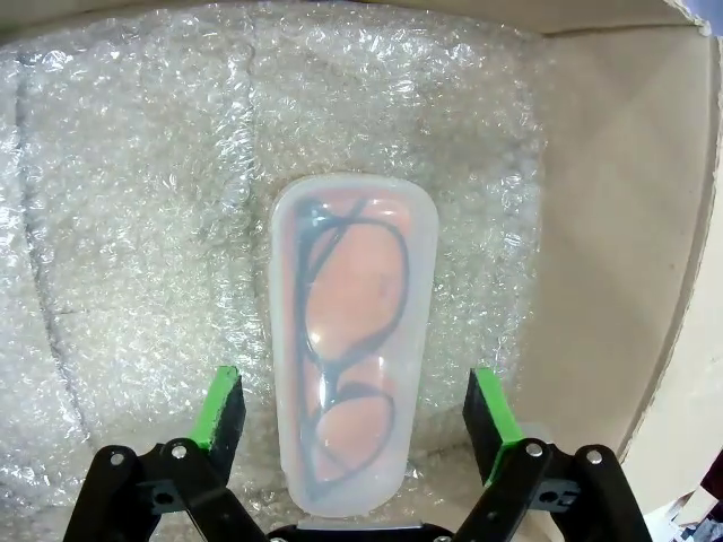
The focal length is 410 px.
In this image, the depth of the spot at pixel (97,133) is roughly 0.116 m.
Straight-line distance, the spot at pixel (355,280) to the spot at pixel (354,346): 0.028 m.
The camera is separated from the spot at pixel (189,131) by 0.128 m.
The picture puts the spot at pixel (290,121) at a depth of 0.138 m.
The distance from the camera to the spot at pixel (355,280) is 0.151 m.
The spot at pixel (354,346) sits 0.161 m from the camera.
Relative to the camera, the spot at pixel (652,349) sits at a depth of 0.126 m.
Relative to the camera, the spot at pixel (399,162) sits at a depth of 0.156 m.
